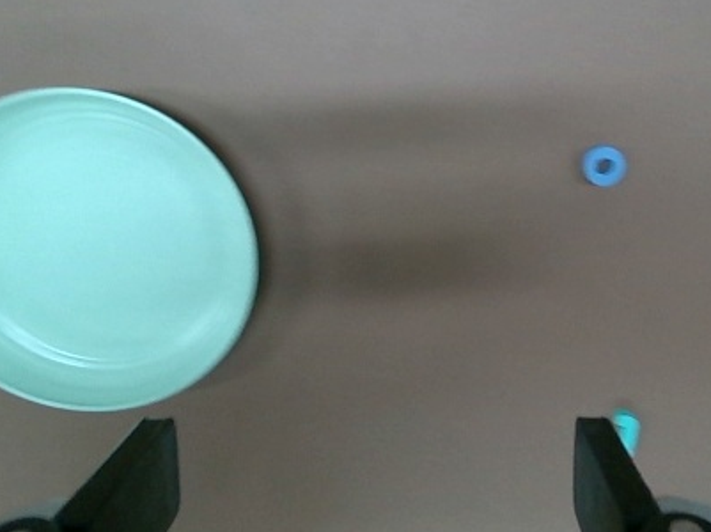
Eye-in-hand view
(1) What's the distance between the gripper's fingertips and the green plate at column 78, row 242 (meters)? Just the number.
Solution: 0.323
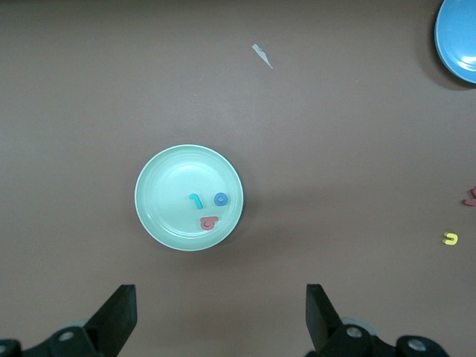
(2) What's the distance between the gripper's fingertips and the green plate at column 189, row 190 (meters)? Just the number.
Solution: 0.398
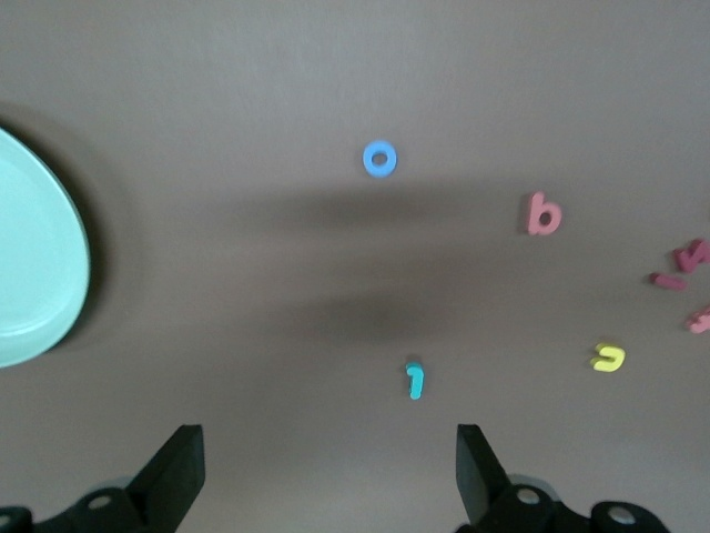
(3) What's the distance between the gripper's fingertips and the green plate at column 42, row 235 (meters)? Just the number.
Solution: 0.290
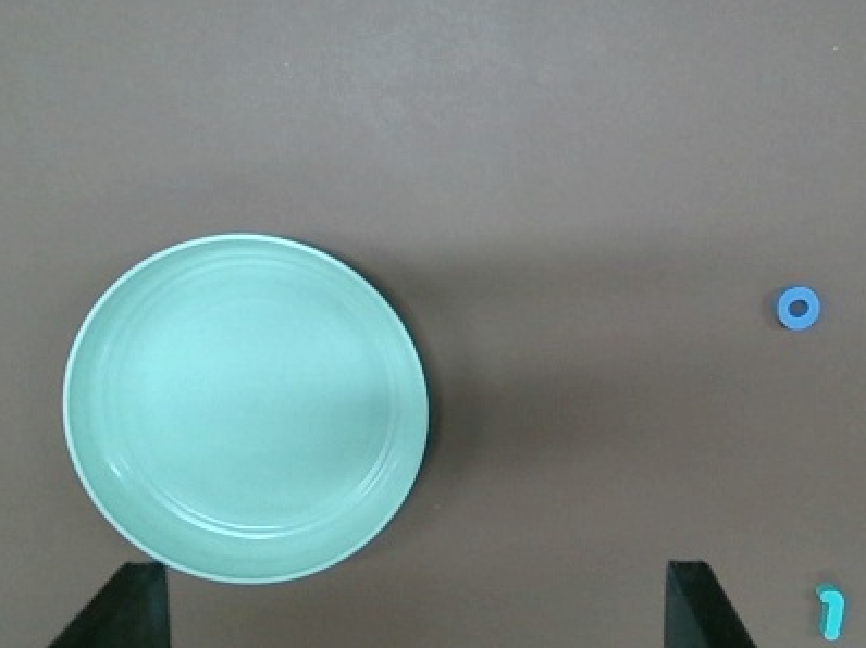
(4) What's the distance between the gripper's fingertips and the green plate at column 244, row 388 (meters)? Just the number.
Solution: 0.338
